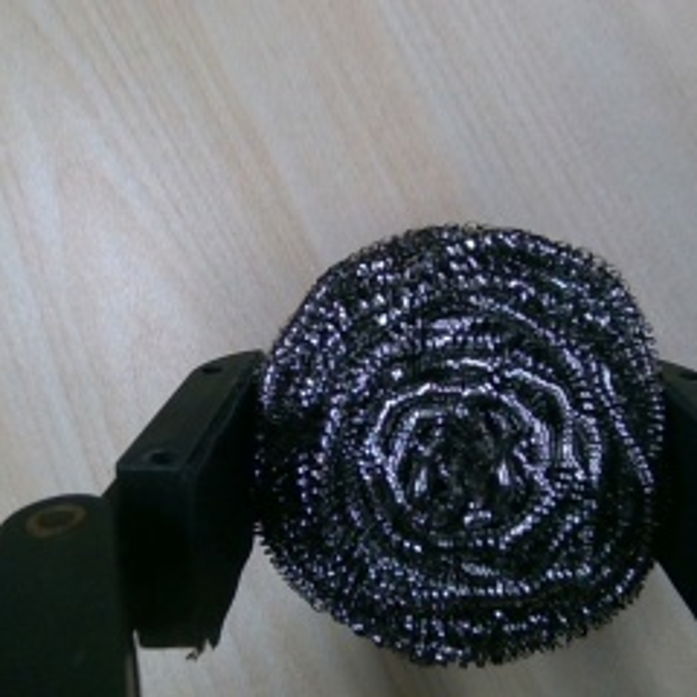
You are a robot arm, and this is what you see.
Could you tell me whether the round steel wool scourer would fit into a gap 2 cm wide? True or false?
false

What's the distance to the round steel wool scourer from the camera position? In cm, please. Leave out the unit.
6.7

